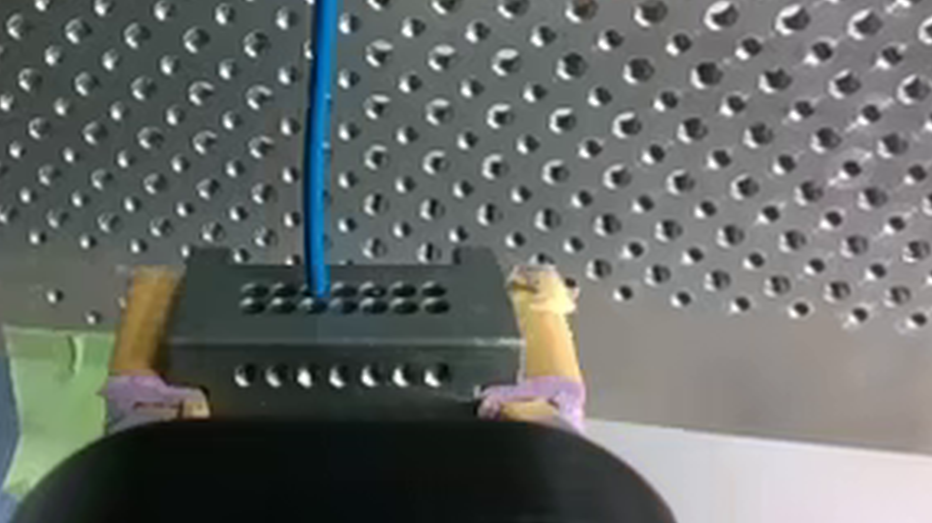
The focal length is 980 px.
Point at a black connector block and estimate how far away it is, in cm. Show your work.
Location: (341, 328)
Edges: (165, 331), (518, 331)
Apparent size = 518 - 165 = 353 px
True size ≈ 3.9 cm
Depth = focal length × true size / apparent size = 980 × 3.9 / 353 = 10.8 cm
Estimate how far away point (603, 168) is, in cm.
32.4
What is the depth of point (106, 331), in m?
0.40
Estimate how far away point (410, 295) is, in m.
0.12
